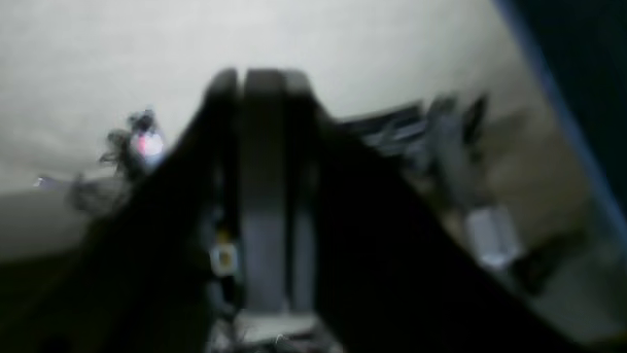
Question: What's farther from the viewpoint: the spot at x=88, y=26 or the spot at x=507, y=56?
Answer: the spot at x=507, y=56

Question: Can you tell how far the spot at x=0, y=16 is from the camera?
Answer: 92.7 cm

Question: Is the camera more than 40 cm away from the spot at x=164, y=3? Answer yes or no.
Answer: yes

